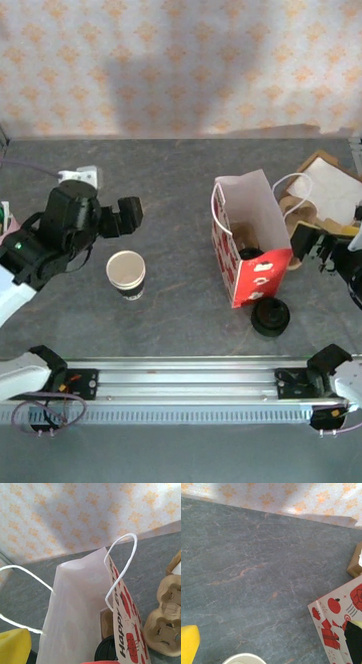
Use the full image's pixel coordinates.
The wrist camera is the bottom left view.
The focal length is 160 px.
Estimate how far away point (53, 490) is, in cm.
62.0
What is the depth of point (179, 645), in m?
0.364
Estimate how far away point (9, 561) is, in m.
0.955
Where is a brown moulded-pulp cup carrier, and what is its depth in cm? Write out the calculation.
Pixel: (173, 618)
Edge pixels: (162, 653), (180, 575)
Apparent size = sqrt((180 - 162)^2 + (653 - 575)^2) = 80 px
Actual size ≈ 21.3 cm
Depth = focal length * actual size / apparent size = 160 * 21.3 / 80 = 42.6 cm
